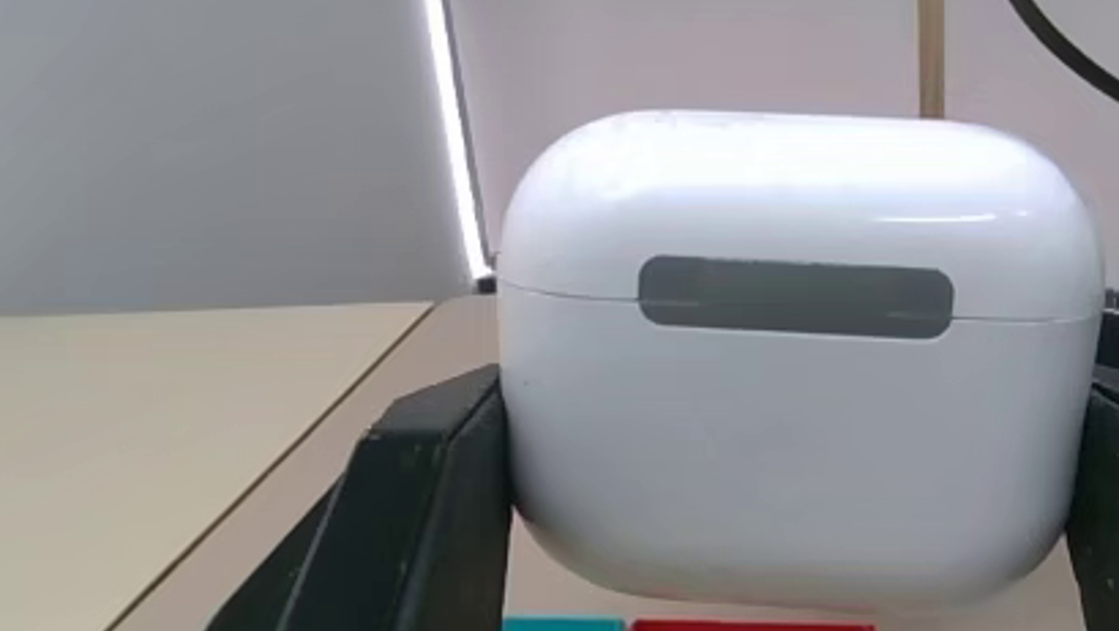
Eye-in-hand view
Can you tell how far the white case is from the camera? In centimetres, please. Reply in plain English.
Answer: Its depth is about 8.7 cm.
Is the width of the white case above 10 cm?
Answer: no
